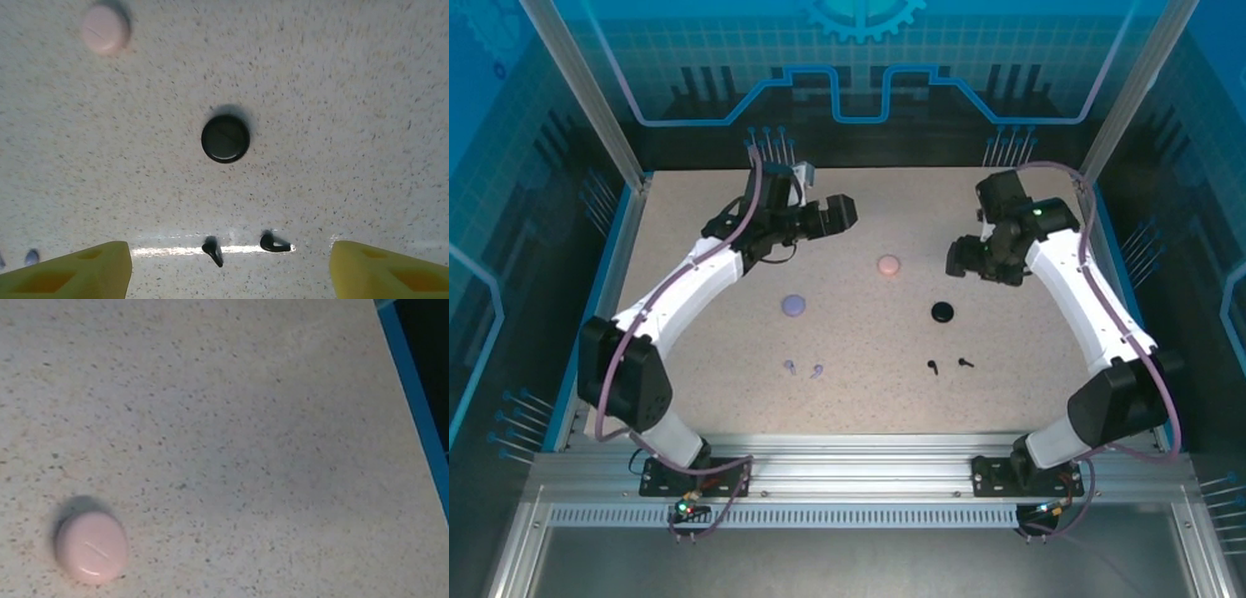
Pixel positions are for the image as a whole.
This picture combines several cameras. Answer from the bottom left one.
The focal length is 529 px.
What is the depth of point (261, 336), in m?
0.538
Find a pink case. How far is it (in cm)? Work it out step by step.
Position in the image: (91, 547)
Opposite edges: (82, 512), (100, 583)
Span in pixels = √((100 - 82)² + (583 - 512)²) = 73 px
Real span ≈ 4.7 cm
Distance from the camera = focal length × real span / span in pixels = 529 × 4.7 / 73 = 34.1 cm
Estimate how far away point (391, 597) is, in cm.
53.1
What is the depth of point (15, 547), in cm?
33.0
